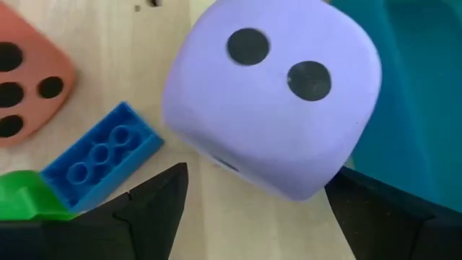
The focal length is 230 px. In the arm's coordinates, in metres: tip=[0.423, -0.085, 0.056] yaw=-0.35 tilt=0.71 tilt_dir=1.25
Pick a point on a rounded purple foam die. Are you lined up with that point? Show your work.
Rounded purple foam die: at (273, 86)
Where the gripper would land, going straight down: (254, 170)
Error right in the picture ≈ 0.005 m
Error up in the picture ≈ 0.022 m
Picture right, in the arm's axes = (cos(yaw), sin(yaw)) = (cos(-0.35), sin(-0.35)) = (0.939, -0.343)
Picture up, in the arm's axes = (-sin(yaw), cos(yaw)) = (0.343, 0.939)
Move = error right × picture right + error up × picture up = 0.005 × (0.939, -0.343) + 0.022 × (0.343, 0.939) = (0.012, 0.019) m
New position = tip + move = (0.423, -0.085) + (0.012, 0.019) = (0.435, -0.066) m
Length of the move = √(0.012² + 0.019²) = 0.022 m
Lined up (within 0.02 m)? 0.022 ≥ 0.02, so no
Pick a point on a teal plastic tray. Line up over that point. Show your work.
Teal plastic tray: at (406, 154)
Where the gripper would land, going straight down: (254, 170)
Error right in the picture ≈ 0.071 m
Error up in the picture ≈ 0.007 m
Picture right, in the arm's axes = (cos(yaw), sin(yaw)) = (cos(-0.35), sin(-0.35)) = (0.939, -0.343)
Picture up, in the arm's axes = (-sin(yaw), cos(yaw)) = (0.343, 0.939)
Move = error right × picture right + error up × picture up = 0.071 × (0.939, -0.343) + 0.007 × (0.343, 0.939) = (0.069, -0.018) m
New position = tip + move = (0.423, -0.085) + (0.069, -0.018) = (0.492, -0.103) m
Length of the move = √(0.069² + (-0.018)²) = 0.071 m
Lined up to begin with (within 0.02 m)? 0.071 ≥ 0.02, so no
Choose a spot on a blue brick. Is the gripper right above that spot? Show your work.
Blue brick: at (87, 172)
Where the gripper would land, going straight down: (254, 170)
Error right in the picture ≈ -0.096 m
Error up in the picture ≈ 0.002 m
Picture right, in the arm's axes = (cos(yaw), sin(yaw)) = (cos(-0.35), sin(-0.35)) = (0.939, -0.343)
Picture up, in the arm's axes = (-sin(yaw), cos(yaw)) = (0.343, 0.939)
Move = error right × picture right + error up × picture up = -0.096 × (0.939, -0.343) + 0.002 × (0.343, 0.939) = (-0.089, 0.035) m
New position = tip + move = (0.423, -0.085) + (-0.089, 0.035) = (0.334, -0.050) m
Length of the move = √((-0.089)² + 0.035²) = 0.096 m
Lined up (within 0.02 m)? 0.096 ≥ 0.02, so no
